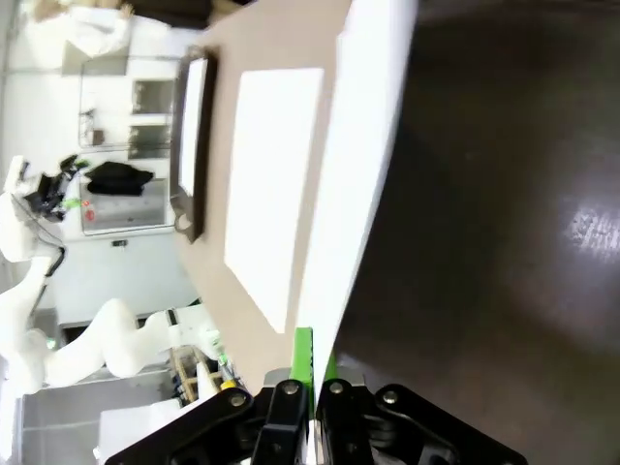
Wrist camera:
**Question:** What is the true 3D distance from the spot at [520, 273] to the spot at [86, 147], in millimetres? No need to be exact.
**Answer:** 4326

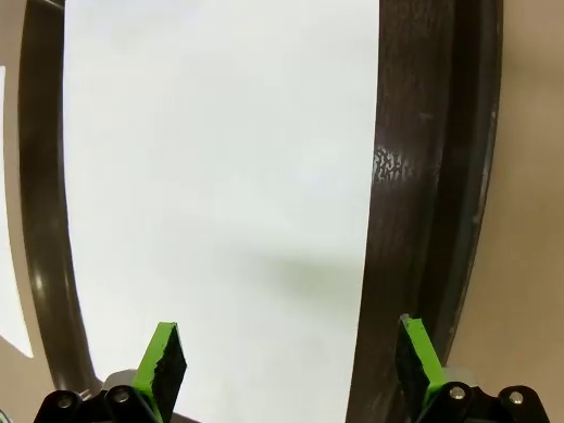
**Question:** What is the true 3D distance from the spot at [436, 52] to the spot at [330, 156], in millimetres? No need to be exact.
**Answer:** 67

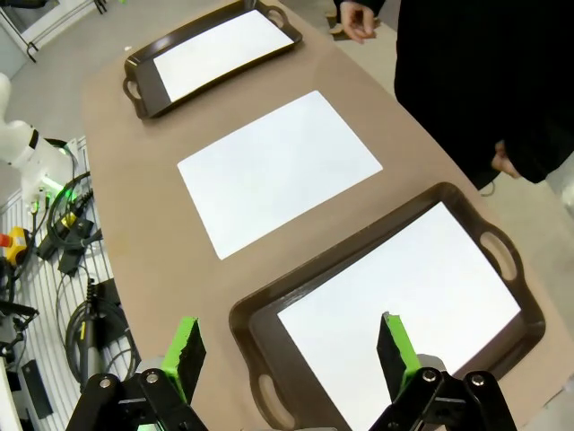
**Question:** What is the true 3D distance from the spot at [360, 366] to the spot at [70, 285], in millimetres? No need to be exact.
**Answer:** 689

